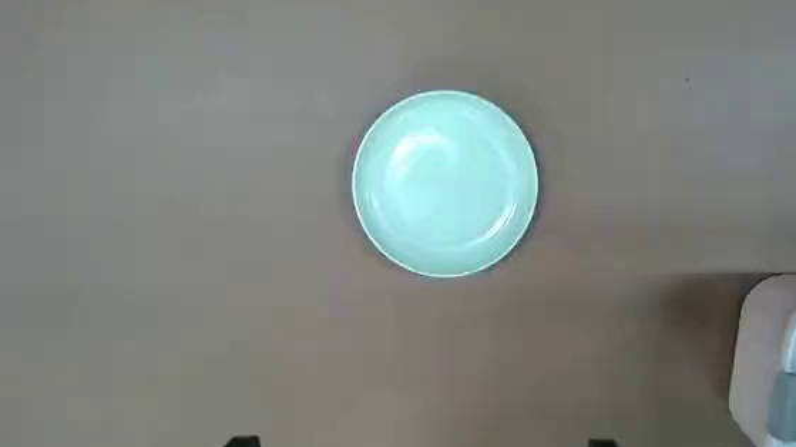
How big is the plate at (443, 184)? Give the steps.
Real size ≈ 20.0 cm
Edge pixels: (444, 91), (444, 278)
Apparent size = 278 - 91 = 187 px
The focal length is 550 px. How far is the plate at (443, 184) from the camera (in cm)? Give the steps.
Depth = focal length × real size / apparent size = 550 × 20.0 / 187 = 58.8 cm
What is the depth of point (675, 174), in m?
0.615
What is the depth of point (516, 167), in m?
0.600
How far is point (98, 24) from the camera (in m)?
0.585
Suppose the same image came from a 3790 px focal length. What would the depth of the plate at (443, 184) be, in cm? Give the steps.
Depth = focal length × real size / apparent size = 3790 × 20.0 / 187 = 405.3 cm
